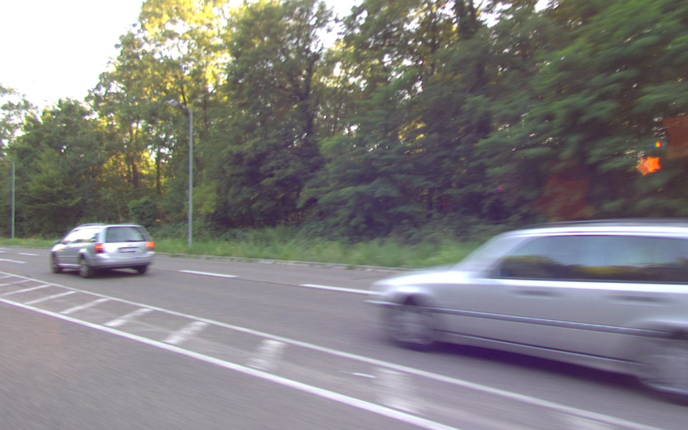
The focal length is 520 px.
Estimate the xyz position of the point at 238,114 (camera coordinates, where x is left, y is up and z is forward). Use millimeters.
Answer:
(7337, 6917, 37061)

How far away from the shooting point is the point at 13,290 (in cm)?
1226

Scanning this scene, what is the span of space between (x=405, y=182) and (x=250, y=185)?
1446 centimetres

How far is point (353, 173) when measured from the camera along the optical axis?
23.5m

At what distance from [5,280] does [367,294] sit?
35.7 ft

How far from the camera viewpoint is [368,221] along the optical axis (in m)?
25.1

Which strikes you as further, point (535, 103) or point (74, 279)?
point (535, 103)

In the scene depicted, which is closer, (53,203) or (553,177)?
(553,177)

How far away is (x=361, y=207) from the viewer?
80.5 ft

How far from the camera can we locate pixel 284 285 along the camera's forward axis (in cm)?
1201

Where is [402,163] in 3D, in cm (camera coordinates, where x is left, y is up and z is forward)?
(-265, 225, 2316)

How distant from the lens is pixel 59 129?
51021 mm

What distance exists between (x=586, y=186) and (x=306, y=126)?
55.9 feet

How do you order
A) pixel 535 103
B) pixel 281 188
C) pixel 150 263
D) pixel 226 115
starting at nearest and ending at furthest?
pixel 150 263 → pixel 535 103 → pixel 281 188 → pixel 226 115

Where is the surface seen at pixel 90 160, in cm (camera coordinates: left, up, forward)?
(2337, 491, 4958)

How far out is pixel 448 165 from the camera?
2223cm

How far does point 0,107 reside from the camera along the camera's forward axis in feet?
196

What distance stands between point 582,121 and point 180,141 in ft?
99.3

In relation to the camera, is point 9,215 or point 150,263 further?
point 9,215

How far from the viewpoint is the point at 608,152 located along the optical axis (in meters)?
14.7

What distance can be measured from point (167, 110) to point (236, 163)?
1217cm

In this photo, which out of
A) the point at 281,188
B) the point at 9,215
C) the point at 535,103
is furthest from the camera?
the point at 9,215

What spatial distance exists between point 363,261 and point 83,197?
42957mm
